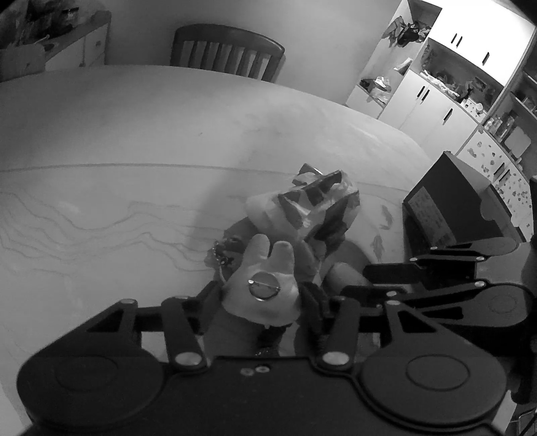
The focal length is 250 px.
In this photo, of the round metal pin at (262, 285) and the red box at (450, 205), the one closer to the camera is the round metal pin.
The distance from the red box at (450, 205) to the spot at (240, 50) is 39.2 inches.
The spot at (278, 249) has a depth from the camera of 6.1 inches.
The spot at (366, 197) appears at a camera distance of 12.6 inches.
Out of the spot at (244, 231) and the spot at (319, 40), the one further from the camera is the spot at (319, 40).
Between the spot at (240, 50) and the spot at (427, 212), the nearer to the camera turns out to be the spot at (427, 212).
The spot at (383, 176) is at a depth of 15.0 inches.
